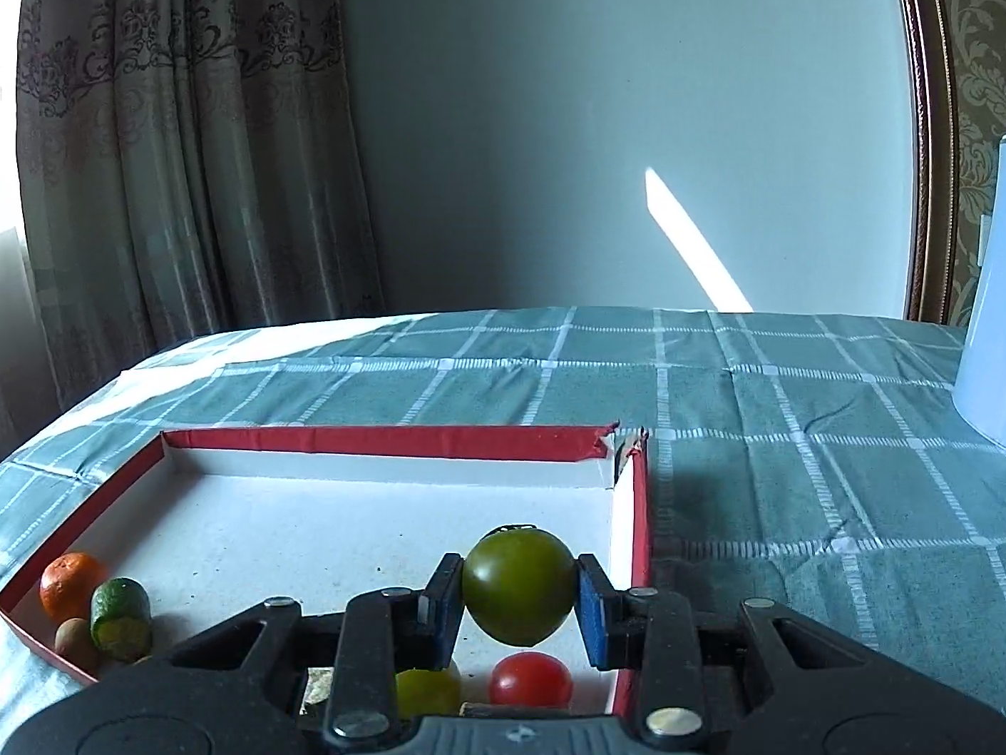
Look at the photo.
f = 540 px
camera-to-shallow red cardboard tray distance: 28.2 centimeters
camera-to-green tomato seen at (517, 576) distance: 12.0 centimeters
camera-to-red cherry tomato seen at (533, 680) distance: 15.8 centimeters
